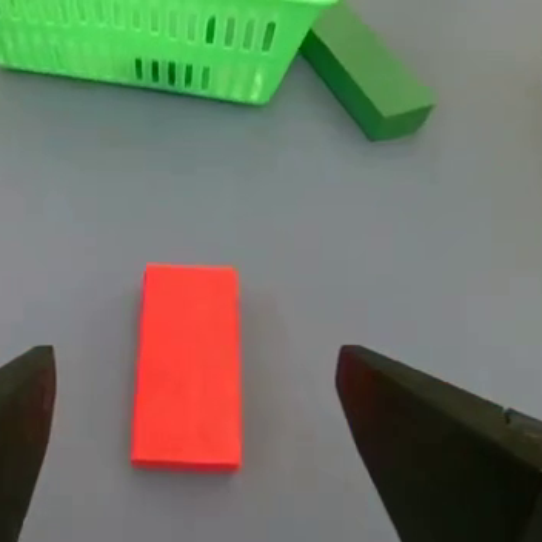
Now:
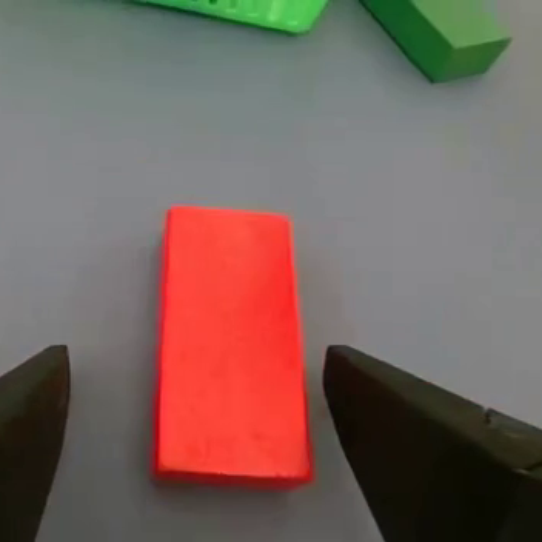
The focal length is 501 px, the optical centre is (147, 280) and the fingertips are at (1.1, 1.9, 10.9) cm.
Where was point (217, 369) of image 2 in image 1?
[179, 385]
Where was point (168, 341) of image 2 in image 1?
[142, 366]
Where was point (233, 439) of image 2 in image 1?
[188, 436]
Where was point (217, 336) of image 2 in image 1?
[179, 362]
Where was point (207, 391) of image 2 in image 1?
[171, 402]
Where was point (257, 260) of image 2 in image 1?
[211, 303]
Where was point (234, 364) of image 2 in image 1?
[191, 381]
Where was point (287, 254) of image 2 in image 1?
[234, 298]
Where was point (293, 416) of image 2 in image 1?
[232, 418]
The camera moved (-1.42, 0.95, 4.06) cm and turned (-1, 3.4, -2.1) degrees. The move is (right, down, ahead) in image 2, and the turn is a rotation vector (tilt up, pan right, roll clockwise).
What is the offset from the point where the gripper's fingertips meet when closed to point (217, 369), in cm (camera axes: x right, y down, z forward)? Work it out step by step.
Same point in image 1: (179, 385)
Lens distortion: small
Without the rotation = (179, 385) rotated by (1, -3.4, 2.1) degrees = (145, 376)
Shift in x = 145 − 217 = -72 px
Pixels from centre = 145 − 147 = -2 px
Depth = (focal length × move right − pixels from centre × move ahead) / shift = (501 × (-1.42) − (-2) × 4.06) / (-72) = (-711.42 − (-8.12)) / (-72) = -703.3 / (-72) = 9.8 cm
Right of the camera = (x − centre x) × depth / focal length = (217 − 147) × 9.8 / 501 = 1.4 cm
Down from the camera = (y − centre y) × depth / focal length = (369 − 280) × 9.8 / 501 = 1.7 cm
From the fingertips = (right, down, depth) − fingertips = (1.4, 1.7, 9.8) − (1.1, 1.9, 10.9) = (0.3, -0.2, -1.1) cm
Between the fingers? yes
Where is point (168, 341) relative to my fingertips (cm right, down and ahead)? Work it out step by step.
Same point in image 1: (142, 366)
Lens distortion: small
Without the rotation = (142, 366) rotated by (1, -3.4, 2.1) degrees = (109, 356)
Shift in x = 109 − 168 = -59 px
Pixels from centre = 109 − 147 = -38 px
Depth = (focal length × move right − pixels from centre × move ahead) / shift = (501 × (-1.42) − (-38) × 4.06) / (-59) = (-711.42 − (-154.28)) / (-59) = -557.14 / (-59) = 9.4 cm
Right of the camera = (x − centre x) × depth / focal length = (168 − 147) × 9.4 / 501 = 0.4 cm
Down from the camera = (y − centre y) × depth / focal length = (341 − 280) × 9.4 / 501 = 1.1 cm
From the fingertips = (right, down, depth) − fingertips = (0.4, 1.1, 9.4) − (1.1, 1.9, 10.9) = (-0.7, -0.8, -1.5) cm
Between the fingers? maybe
